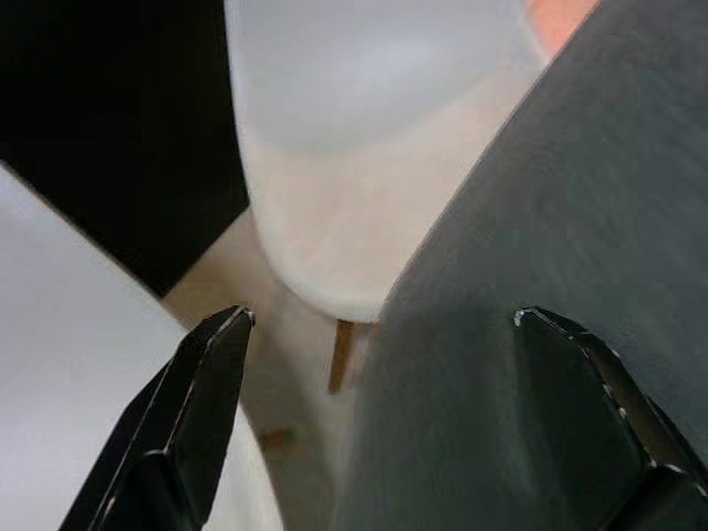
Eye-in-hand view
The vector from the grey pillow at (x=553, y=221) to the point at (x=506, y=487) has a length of 0.068 m.
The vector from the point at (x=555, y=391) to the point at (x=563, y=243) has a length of 0.041 m.
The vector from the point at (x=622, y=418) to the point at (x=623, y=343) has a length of 0.034 m.
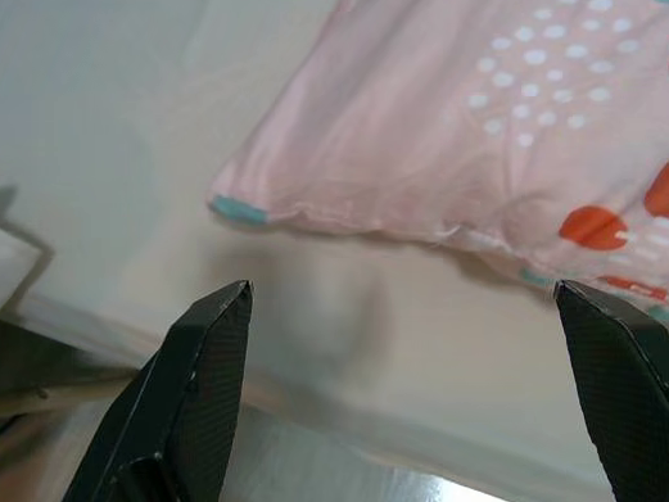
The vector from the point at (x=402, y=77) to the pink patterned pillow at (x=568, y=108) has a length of 0.065 m.
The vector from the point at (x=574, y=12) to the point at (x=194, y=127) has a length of 0.240 m.
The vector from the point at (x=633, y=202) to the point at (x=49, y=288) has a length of 0.313 m.
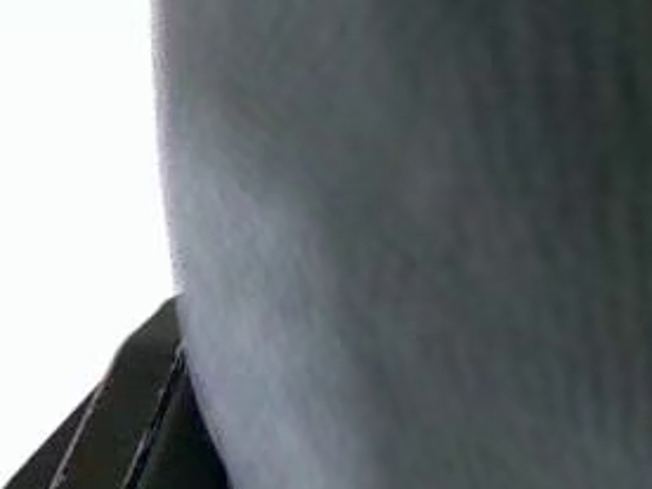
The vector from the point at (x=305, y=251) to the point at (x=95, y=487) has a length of 0.026 m.
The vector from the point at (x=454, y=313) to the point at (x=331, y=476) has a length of 0.023 m.
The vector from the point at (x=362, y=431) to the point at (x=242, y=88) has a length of 0.026 m.
